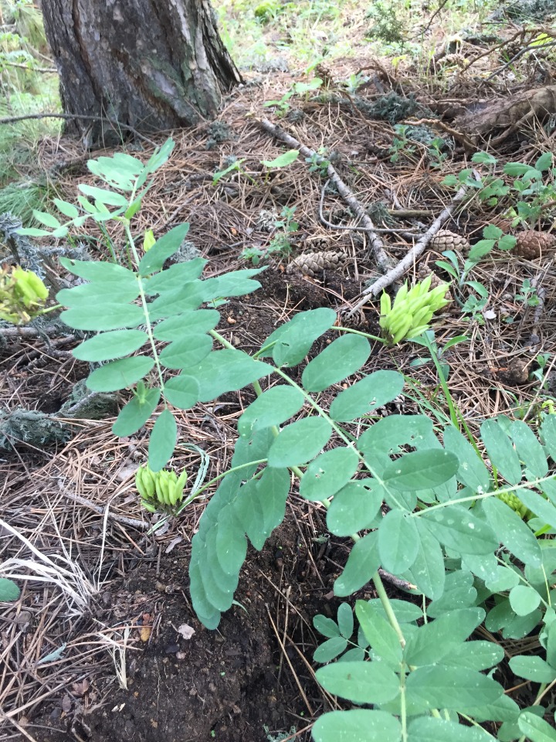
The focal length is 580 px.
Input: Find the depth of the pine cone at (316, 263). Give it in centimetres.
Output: 48.8 cm
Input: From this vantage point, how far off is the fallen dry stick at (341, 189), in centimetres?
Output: 55.5 cm
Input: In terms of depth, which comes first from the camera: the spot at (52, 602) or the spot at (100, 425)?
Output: the spot at (52, 602)
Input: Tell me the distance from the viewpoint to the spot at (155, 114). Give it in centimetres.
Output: 64.6 cm
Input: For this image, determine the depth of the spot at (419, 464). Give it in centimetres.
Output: 22.7 cm
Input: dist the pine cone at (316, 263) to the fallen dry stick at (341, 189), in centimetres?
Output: 11.0 cm
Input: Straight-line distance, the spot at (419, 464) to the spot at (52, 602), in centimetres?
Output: 20.9 cm
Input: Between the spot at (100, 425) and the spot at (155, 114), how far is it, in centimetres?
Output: 41.3 cm
